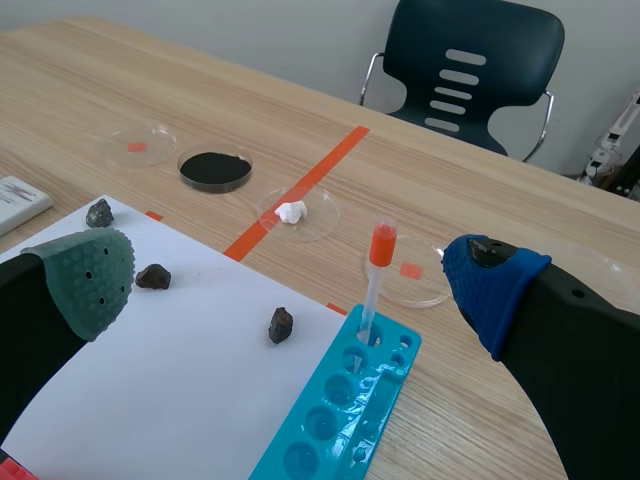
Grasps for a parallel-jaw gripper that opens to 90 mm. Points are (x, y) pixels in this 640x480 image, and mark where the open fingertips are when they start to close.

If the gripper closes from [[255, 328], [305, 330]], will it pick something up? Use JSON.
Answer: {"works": true}

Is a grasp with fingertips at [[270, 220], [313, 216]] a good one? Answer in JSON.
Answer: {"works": true}

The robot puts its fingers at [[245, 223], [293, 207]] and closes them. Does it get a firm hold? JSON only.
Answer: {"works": false, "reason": "finger_hits_object"}

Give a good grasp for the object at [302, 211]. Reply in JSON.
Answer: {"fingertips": [[262, 221], [319, 208]]}

